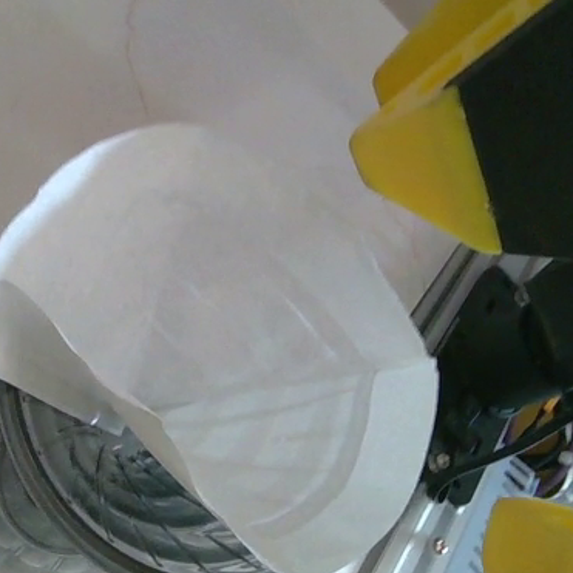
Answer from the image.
Is the coffee filter at x=212, y=383 at a distance of less than 6.9 cm from the tips of the gripper fingers?
A. Yes B. No

B.

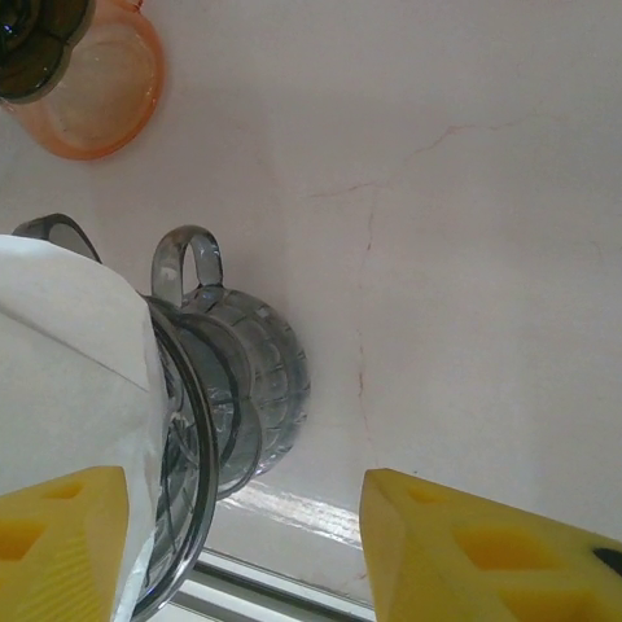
Is the dripper at x=178, y=482 at a distance of less than 2.3 cm from the tips of the gripper fingers?
A. No B. Yes

A.

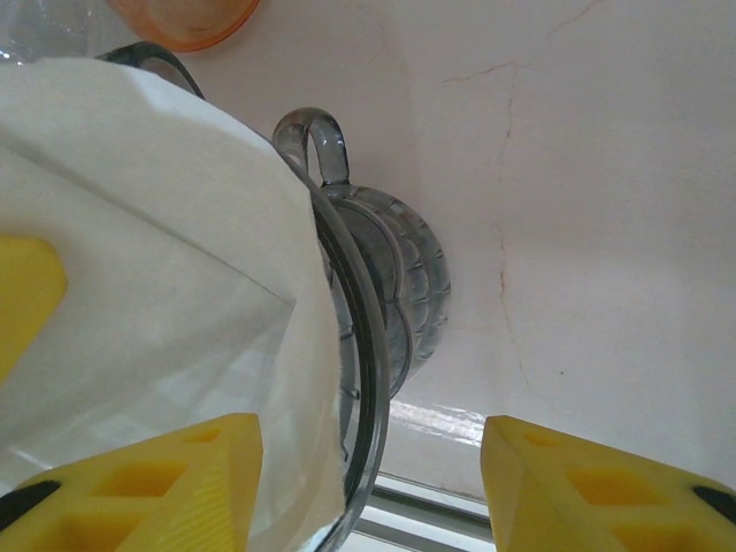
Is the orange disc at x=185, y=17 at a distance of less than 60 cm from the tips of the gripper fingers?
A. Yes B. No

A.

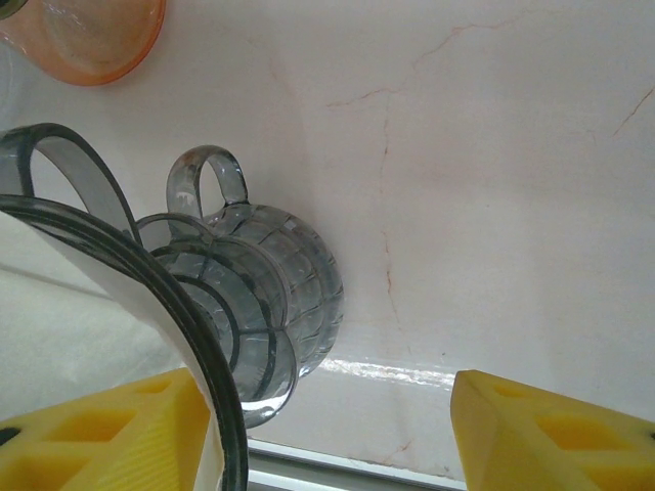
Is the orange saucer at x=92, y=41 at a distance of less than 17 cm from the tips of the gripper fingers?
A. No B. Yes

A.

